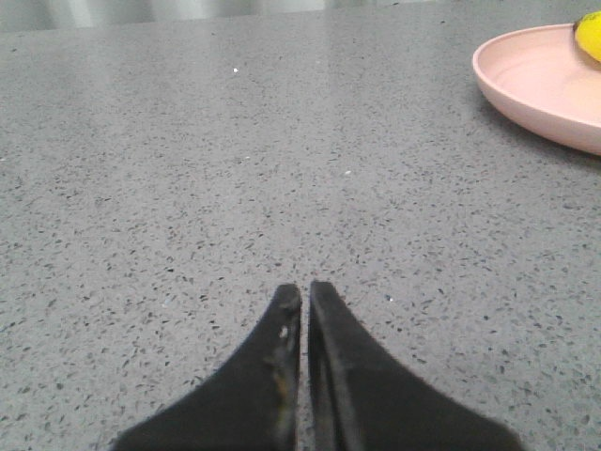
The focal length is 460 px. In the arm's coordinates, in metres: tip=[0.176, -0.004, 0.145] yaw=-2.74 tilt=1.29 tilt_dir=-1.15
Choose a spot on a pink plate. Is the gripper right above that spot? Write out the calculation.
Pink plate: pixel (535, 85)
Going straight down, the gripper lands at: (301, 422)
Offset right in the picture ≈ 0.166 m
Offset up in the picture ≈ 0.242 m
Picture right, in the arm's axes = (cos(yaw), sin(yaw)) = (cos(-2.74), sin(-2.74)) = (-0.920, -0.391)
Picture up, in the arm's axes = (-sin(yaw), cos(yaw)) = (0.391, -0.920)
Move = offset right × picture right + offset up × picture up = 0.166 × (-0.920, -0.391) + 0.242 × (0.391, -0.920) = (-0.058, -0.288) m
New position = tip + move = (0.176, -0.004) + (-0.058, -0.288) = (0.118, -0.292) m
Length of the move = √((-0.058)² + (-0.288)²) = 0.294 m
Lined up (within 0.02 m)? 0.294 ≥ 0.02, so no
